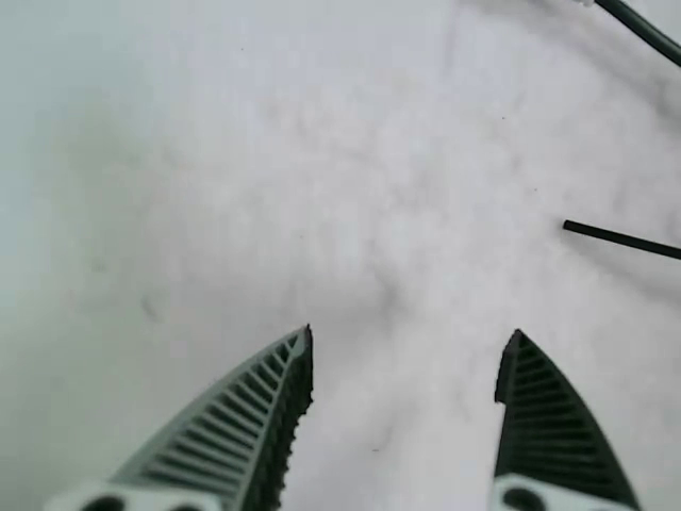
In three-dimensional space, how far apart are the surface at (583, 171) and the surface at (243, 22)? A rough figure will do. Answer: 114 mm
What distance is the surface at (583, 171) from the camera at? A rough figure will do. Answer: 143 mm
Give the depth of the surface at (286, 113) relative to the camera. A rough figure will do. Answer: 153 mm
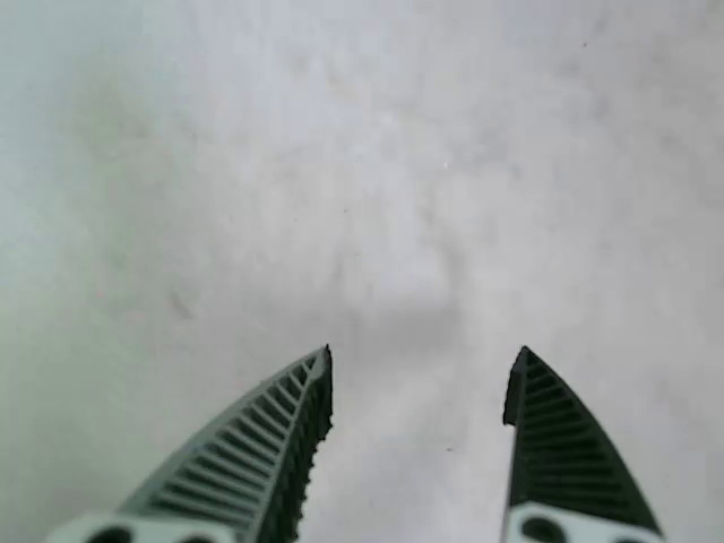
In three-dimensional space, how far apart are the surface at (405, 97) and the surface at (570, 308)? A rough figure will do. Answer: 68 mm
What distance is the surface at (570, 308) from the camera at? A rough figure will do. Answer: 131 mm
Give the depth of the surface at (405, 97) relative to the camera. A rough figure will do. Answer: 133 mm
